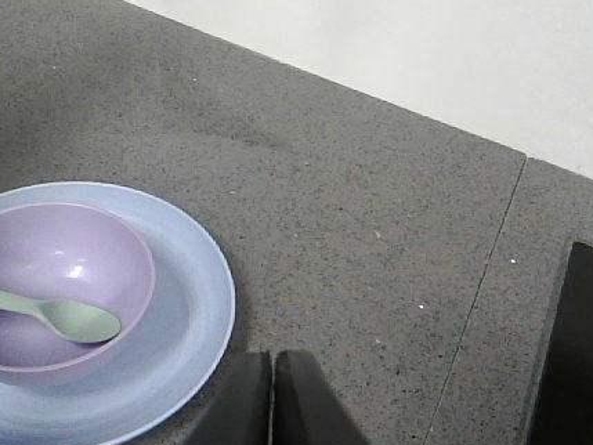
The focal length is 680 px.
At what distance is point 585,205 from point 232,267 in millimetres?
331

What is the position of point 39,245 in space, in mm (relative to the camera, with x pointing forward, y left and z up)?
(464, 175, -16)

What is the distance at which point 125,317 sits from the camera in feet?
1.458

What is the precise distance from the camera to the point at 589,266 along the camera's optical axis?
22.38 inches

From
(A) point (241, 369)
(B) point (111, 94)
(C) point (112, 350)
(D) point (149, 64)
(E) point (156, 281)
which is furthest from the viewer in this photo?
(D) point (149, 64)

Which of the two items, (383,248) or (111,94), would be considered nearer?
(383,248)

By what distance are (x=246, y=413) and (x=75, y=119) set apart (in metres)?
0.571

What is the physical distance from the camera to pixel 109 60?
0.690 meters

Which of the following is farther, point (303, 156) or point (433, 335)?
point (303, 156)

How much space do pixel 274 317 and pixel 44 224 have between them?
17.0 centimetres

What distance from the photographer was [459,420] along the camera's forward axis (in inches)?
17.78

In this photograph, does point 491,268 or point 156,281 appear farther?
point 491,268

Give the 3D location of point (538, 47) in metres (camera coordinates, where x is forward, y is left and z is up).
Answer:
(0.607, -0.208, 0.151)

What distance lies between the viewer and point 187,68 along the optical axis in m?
0.700

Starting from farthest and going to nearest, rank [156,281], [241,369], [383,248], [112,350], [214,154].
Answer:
[214,154]
[383,248]
[156,281]
[112,350]
[241,369]

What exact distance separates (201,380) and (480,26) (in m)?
0.403

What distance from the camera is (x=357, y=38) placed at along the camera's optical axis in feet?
2.222

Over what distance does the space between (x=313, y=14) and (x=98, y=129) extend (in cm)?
23.9

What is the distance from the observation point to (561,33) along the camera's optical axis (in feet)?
1.942

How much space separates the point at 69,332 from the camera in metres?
0.428

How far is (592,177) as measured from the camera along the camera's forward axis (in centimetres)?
66.0

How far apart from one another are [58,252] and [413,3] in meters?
0.383

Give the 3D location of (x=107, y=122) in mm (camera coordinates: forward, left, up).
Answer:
(620, 172, 91)
